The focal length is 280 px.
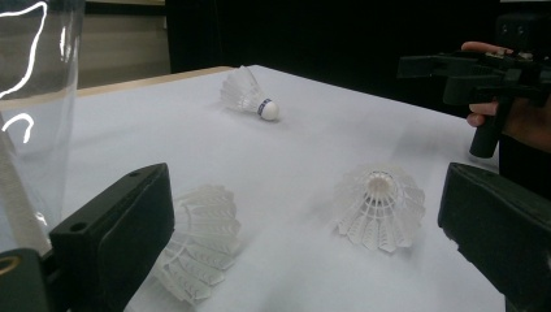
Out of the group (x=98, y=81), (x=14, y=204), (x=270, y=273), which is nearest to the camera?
(x=14, y=204)

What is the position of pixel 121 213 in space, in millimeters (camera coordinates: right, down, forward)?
(-36, 13, 65)

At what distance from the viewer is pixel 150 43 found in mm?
1234

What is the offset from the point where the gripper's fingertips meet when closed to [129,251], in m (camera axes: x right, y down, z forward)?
(-0.045, 0.015, -0.046)

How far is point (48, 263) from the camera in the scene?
2.20 inches

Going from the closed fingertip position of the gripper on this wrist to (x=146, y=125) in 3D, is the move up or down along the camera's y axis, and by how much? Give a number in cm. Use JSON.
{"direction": "up", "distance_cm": 4.5}

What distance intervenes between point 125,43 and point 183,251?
1.241 metres

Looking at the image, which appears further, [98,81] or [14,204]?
[98,81]

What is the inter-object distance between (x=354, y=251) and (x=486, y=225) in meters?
0.136

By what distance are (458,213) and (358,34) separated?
0.883 m

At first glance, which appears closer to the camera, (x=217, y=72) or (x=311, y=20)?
(x=217, y=72)

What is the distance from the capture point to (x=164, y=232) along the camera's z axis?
84 millimetres

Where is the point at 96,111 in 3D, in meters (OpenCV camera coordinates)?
(-0.229, -0.058, 0.358)

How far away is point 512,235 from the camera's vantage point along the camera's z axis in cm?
6.4

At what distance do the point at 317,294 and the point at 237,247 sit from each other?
0.195 ft

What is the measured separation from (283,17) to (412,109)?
724 millimetres

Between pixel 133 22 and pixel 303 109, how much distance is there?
41.72 inches

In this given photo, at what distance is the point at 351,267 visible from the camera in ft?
0.609

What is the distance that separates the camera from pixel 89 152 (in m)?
0.273

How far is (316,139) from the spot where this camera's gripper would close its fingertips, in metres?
0.243

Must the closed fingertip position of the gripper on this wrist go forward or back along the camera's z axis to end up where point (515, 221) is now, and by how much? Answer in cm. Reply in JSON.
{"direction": "back", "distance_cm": 5.0}

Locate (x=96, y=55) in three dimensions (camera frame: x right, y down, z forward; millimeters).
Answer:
(-700, -395, 1093)

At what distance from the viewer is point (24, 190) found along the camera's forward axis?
0.274ft

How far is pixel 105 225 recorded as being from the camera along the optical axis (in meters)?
0.060

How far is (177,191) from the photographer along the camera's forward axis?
23.6 centimetres

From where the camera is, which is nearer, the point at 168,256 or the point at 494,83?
the point at 168,256

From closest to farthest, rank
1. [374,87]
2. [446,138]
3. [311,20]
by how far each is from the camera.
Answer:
[446,138] → [374,87] → [311,20]
